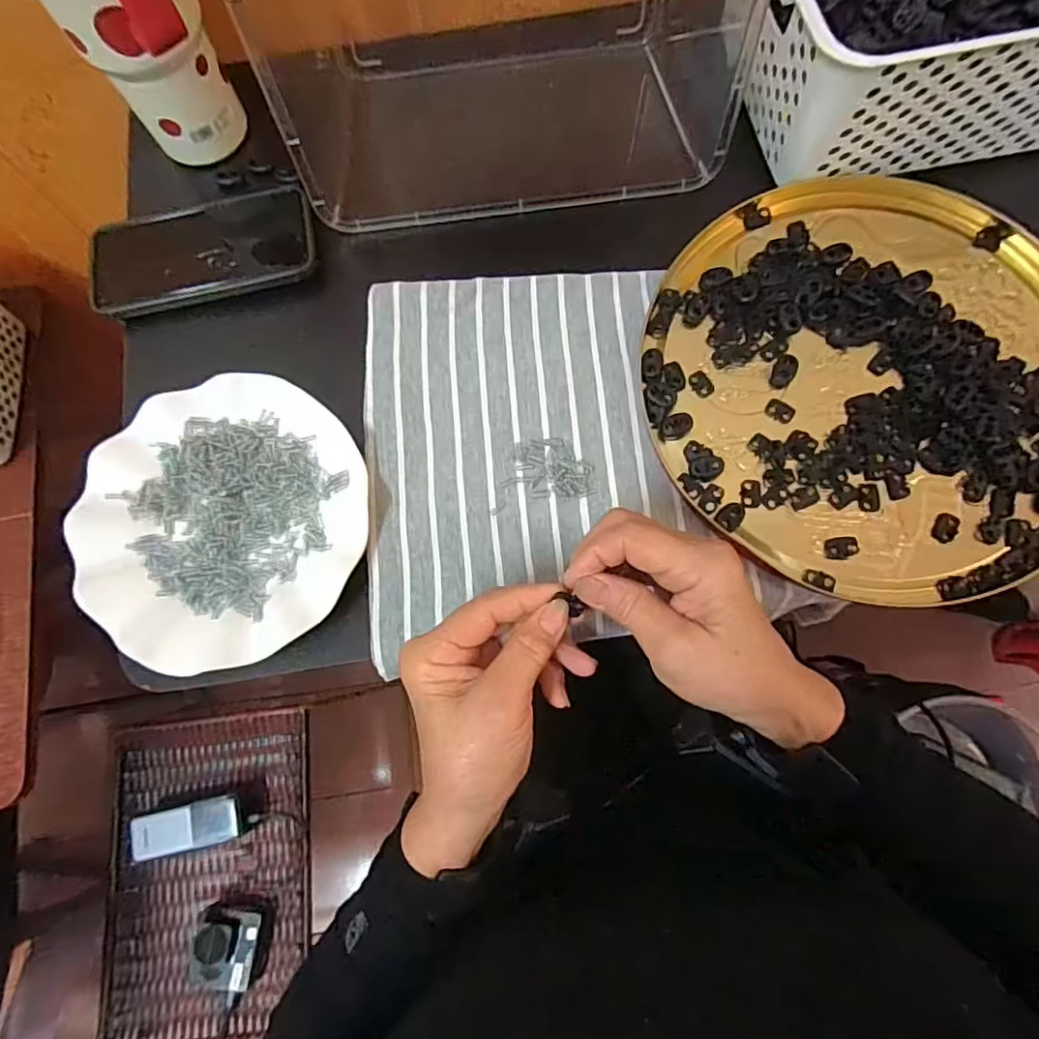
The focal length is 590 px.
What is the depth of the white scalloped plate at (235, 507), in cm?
37.3
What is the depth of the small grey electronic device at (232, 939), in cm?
69.0
